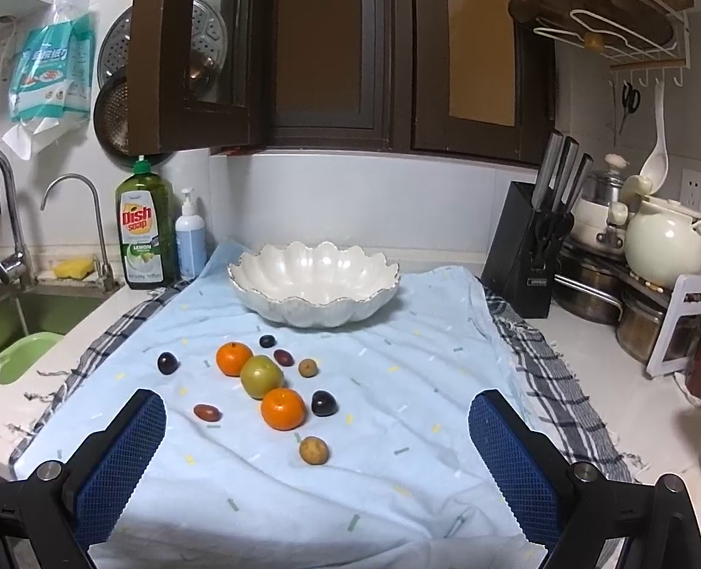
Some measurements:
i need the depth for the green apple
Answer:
38.0 cm, roughly.
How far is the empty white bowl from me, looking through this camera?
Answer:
The camera is 69.7 cm from the empty white bowl.
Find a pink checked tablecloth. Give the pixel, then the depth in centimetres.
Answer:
I can't answer that: there isn't a pink checked tablecloth in the photo.
